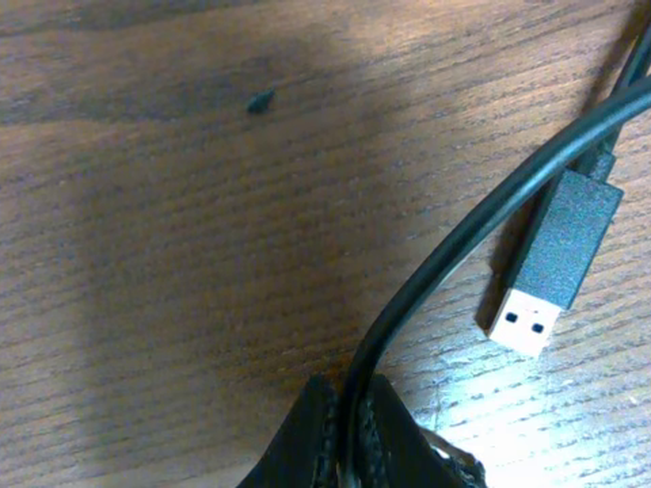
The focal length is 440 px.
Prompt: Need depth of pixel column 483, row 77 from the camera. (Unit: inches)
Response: Depth: 3.7 inches.

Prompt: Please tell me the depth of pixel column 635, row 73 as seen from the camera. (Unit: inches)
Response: Looks like 3.5 inches.

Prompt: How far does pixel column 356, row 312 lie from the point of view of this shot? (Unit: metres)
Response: 0.097 metres from the camera.

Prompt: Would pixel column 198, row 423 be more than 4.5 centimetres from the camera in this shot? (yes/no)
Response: Yes

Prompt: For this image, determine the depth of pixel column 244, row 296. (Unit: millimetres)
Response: It's roughly 97 millimetres from the lens.

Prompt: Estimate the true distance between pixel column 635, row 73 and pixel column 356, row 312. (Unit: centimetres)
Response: About 7.9 centimetres, straight-line.

